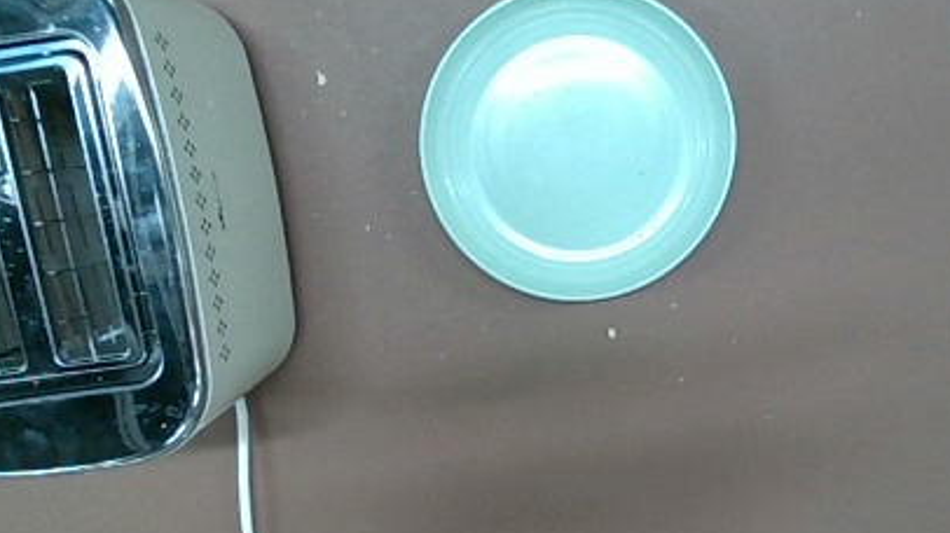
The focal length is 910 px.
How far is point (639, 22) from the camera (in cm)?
56.5
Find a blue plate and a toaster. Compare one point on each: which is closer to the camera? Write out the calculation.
Blue plate: at (576, 136), depth ≈ 58.8 cm
Toaster: at (57, 171), depth ≈ 44.5 cm
Compare the depths: 44.5 < 58.8
Closer to the camera: toaster
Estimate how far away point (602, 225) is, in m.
0.597
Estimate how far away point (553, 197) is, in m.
0.595
